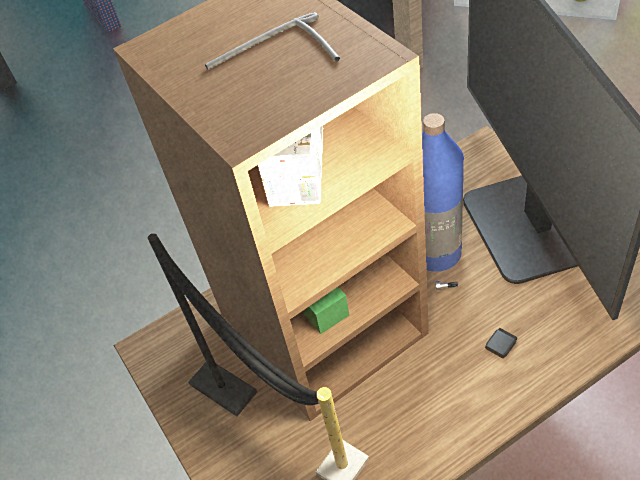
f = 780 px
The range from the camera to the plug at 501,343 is 1.23 m.
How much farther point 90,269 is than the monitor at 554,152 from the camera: 1.19 m.
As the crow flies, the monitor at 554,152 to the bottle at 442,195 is 0.18 m.
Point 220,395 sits 1.23 m from the camera.
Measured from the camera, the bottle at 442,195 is 1.19 m away.
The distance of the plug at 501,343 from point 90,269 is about 1.49 m.
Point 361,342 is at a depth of 1.26 m.
